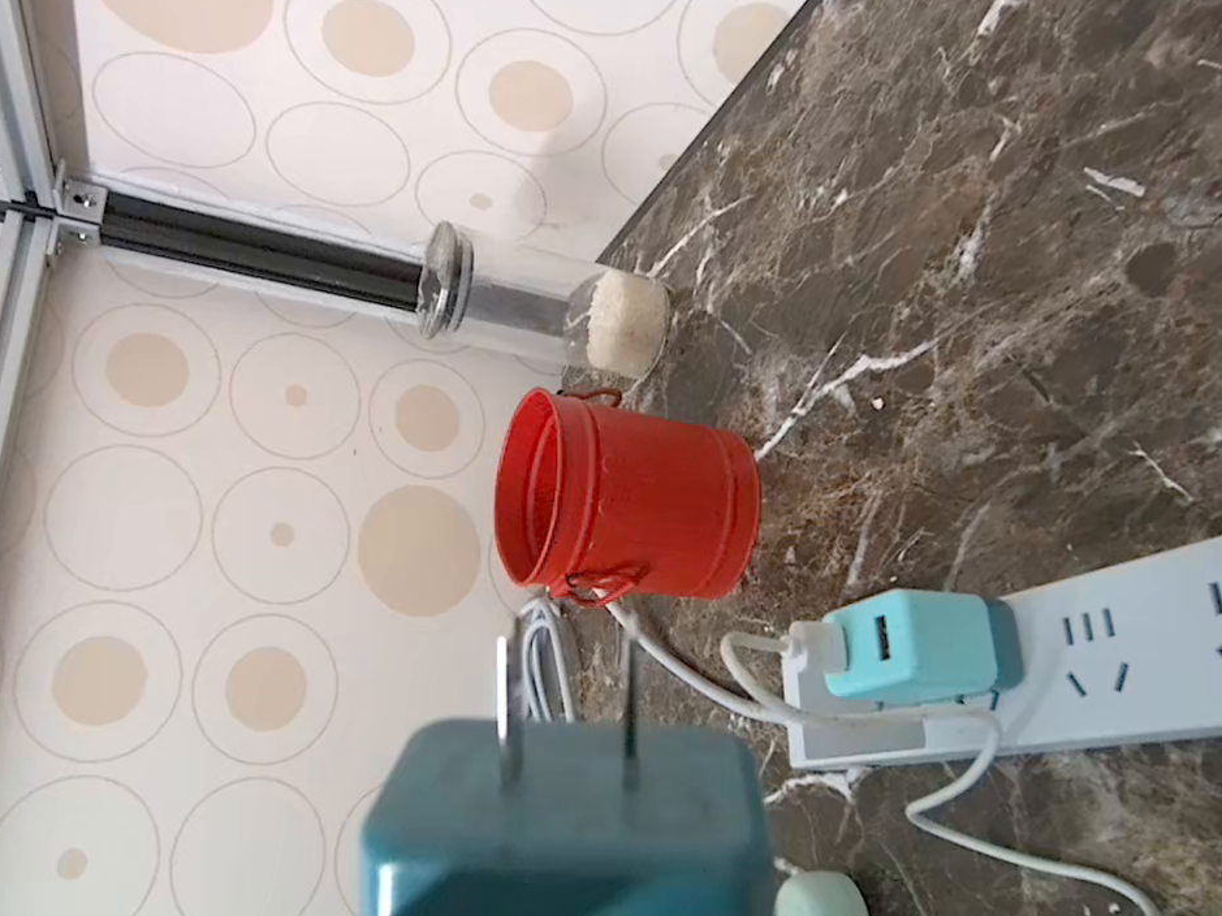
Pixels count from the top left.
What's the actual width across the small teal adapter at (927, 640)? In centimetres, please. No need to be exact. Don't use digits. Three centimetres
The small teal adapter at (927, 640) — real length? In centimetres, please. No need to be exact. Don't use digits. Five centimetres
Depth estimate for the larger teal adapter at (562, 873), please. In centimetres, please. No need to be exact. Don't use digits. Eight centimetres
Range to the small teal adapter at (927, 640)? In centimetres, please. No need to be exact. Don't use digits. Twenty-five centimetres
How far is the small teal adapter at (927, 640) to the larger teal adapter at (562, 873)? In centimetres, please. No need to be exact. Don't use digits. Twenty centimetres
